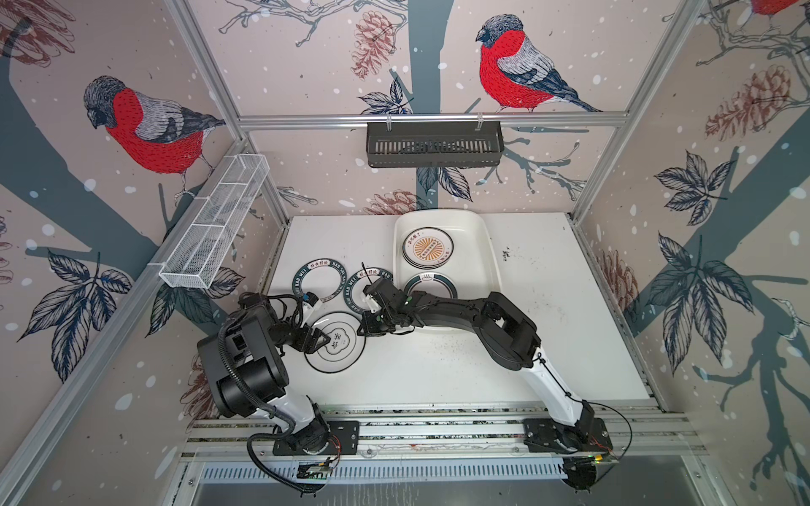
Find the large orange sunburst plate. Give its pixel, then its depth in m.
(424, 248), 1.103 m
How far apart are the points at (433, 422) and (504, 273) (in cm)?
53.4
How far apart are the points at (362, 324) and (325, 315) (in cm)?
13.6
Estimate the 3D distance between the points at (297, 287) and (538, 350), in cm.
76.1
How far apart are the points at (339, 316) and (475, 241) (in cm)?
55.4
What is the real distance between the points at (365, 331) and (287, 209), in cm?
69.1
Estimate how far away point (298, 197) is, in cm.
121.6
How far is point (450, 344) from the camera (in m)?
0.902
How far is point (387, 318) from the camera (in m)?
0.807
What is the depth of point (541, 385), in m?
0.599
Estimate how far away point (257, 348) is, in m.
0.477
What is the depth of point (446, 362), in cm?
87.2
